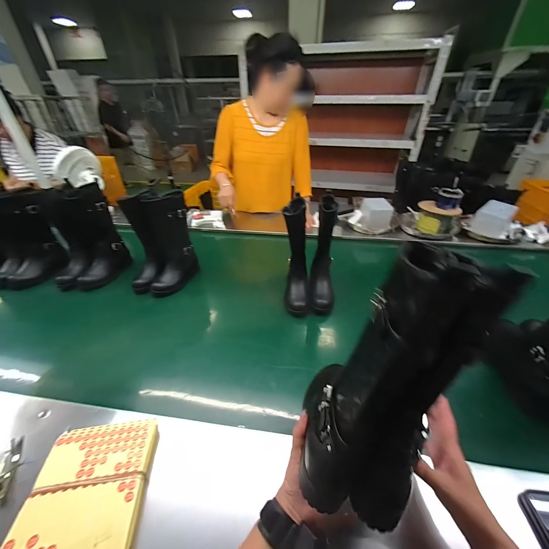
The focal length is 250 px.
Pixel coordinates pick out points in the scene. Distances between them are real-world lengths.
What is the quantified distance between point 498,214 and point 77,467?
152.4cm

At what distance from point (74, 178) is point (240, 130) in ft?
2.808

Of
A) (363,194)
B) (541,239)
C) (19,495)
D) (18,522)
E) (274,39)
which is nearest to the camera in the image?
(18,522)

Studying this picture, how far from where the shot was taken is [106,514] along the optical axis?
0.338m

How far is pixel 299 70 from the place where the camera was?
99.5cm

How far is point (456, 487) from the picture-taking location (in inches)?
11.91

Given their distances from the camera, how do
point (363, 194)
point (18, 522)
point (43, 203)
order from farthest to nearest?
point (363, 194) > point (43, 203) > point (18, 522)

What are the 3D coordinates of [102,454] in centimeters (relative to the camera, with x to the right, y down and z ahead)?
(-28.6, 29.9, 40.4)

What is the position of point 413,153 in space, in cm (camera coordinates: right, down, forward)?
(109.1, -95.5, 197.1)

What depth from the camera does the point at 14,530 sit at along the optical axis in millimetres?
328

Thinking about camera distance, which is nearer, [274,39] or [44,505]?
[44,505]

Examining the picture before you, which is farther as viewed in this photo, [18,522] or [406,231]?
[406,231]

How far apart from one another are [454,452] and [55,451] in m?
0.614

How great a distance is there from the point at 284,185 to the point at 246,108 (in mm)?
370

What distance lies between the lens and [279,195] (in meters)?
1.301

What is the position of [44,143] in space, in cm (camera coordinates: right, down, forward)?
(-126.0, -71.2, 136.9)

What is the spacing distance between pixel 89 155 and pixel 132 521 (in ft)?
4.941

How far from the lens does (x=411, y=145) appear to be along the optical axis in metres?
1.972

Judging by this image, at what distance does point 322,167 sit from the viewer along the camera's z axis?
2466mm

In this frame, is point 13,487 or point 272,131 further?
point 272,131

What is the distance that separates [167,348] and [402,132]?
2.634 metres

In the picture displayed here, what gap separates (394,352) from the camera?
184 mm

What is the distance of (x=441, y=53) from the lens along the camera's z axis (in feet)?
5.361
